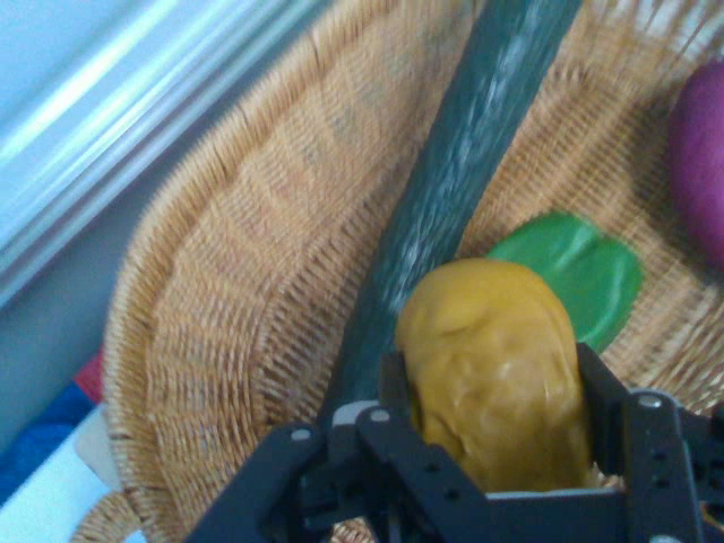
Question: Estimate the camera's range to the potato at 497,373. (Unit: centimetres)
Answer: Approximately 15.1 cm.

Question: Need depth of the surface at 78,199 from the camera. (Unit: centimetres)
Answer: Depth: 44.0 cm.

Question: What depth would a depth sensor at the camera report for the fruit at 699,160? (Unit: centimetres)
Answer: Maybe 32.0 cm.

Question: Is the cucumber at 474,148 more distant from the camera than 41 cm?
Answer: No

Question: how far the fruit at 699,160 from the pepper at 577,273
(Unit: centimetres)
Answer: Estimated: 9.5 cm.

